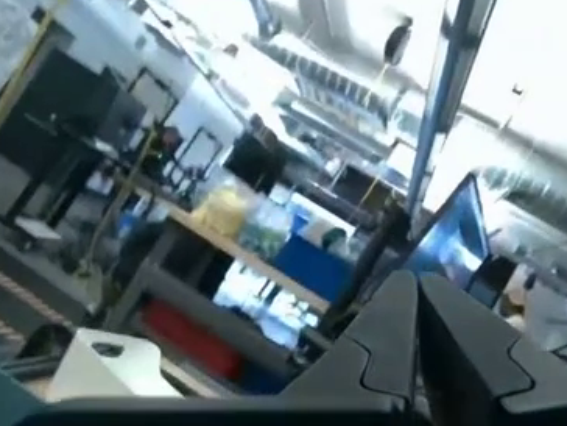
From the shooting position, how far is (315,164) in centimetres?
438.7

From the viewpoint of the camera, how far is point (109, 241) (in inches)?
150.30

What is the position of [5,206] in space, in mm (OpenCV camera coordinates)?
(-1821, -42, 3672)

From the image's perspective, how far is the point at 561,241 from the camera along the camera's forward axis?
393.5cm

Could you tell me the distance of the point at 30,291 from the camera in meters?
3.185

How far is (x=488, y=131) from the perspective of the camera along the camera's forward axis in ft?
12.185

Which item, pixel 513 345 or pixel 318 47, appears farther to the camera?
pixel 318 47

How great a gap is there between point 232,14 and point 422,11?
1.617m

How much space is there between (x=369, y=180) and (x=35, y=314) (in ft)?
8.514

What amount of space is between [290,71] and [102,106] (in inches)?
55.79

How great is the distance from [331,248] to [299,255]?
142mm

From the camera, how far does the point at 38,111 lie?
3.635m

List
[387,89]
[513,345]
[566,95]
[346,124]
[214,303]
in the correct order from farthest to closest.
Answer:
[346,124] → [387,89] → [566,95] → [214,303] → [513,345]

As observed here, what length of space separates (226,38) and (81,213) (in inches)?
67.25

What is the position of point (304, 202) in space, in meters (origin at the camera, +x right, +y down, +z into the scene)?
(0.197, -0.094, 4.357)

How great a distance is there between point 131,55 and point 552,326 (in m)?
3.837

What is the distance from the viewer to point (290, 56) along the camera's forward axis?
3.992m

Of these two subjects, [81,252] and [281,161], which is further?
[281,161]

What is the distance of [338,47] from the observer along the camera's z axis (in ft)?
12.520

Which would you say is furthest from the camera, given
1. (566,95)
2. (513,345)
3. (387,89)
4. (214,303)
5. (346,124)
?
(346,124)

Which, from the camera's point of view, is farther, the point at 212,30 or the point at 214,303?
the point at 212,30

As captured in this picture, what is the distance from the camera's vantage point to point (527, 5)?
2427 millimetres

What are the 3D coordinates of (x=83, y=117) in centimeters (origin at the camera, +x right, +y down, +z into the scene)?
(-136.0, -66.0, 374.5)
